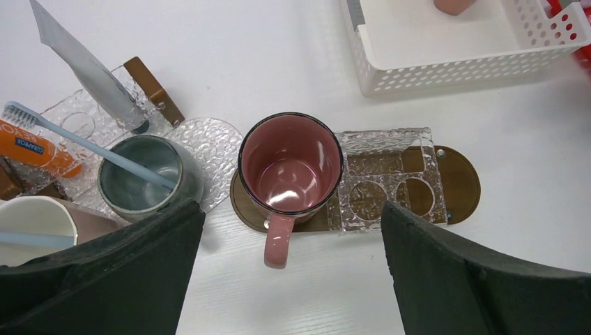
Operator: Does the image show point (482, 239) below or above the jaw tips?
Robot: Below
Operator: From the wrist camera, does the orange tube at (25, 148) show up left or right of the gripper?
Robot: Left
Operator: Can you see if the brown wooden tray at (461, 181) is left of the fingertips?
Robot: Nope
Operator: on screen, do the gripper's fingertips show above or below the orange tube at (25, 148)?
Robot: Below
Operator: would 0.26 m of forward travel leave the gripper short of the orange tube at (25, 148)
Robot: Nope
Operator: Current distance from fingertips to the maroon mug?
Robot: 0.202 m
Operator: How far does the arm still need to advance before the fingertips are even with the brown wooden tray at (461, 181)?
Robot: 0.148 m
